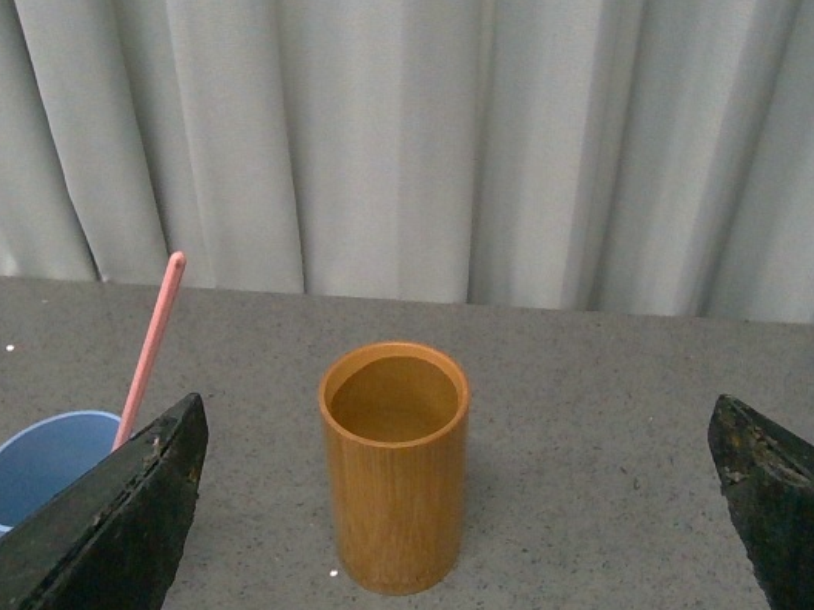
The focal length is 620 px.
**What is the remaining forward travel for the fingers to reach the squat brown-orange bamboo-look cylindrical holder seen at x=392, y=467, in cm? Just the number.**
14.2

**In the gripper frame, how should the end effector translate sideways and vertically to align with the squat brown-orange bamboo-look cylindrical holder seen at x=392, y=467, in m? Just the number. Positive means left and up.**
0.010, -0.170

